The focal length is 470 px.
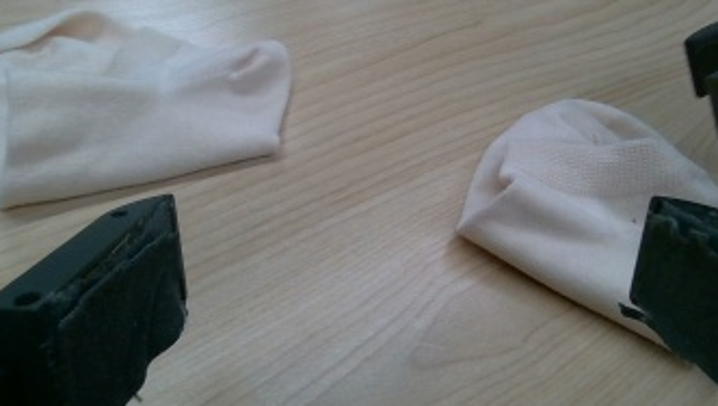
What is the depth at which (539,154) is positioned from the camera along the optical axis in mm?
160

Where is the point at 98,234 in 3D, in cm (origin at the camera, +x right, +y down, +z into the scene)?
(-4.1, 0.5, 7.4)

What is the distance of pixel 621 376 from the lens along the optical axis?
133 mm

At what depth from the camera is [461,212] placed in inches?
6.33

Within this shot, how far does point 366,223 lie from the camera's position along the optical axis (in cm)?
15.7

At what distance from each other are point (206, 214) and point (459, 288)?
84 millimetres

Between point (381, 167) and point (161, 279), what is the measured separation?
10.6 centimetres

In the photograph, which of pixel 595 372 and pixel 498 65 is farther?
pixel 498 65

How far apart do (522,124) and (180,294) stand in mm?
139

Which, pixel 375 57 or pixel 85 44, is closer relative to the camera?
pixel 85 44

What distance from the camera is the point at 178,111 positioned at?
0.160 meters

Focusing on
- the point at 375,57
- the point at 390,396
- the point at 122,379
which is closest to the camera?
the point at 122,379

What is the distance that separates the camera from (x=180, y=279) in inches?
3.47

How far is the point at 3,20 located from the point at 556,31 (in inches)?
10.57

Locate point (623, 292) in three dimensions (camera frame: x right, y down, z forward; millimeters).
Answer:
(77, 26, 136)

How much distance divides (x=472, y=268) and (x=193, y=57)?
0.439 ft

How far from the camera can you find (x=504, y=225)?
147mm

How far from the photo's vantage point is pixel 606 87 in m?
0.225

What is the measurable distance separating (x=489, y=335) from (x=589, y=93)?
142 millimetres

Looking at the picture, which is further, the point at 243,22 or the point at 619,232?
the point at 243,22

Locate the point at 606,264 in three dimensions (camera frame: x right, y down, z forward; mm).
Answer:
(74, 18, 139)

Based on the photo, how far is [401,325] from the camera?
135mm

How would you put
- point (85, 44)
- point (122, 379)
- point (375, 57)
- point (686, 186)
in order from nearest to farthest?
point (122, 379), point (686, 186), point (85, 44), point (375, 57)
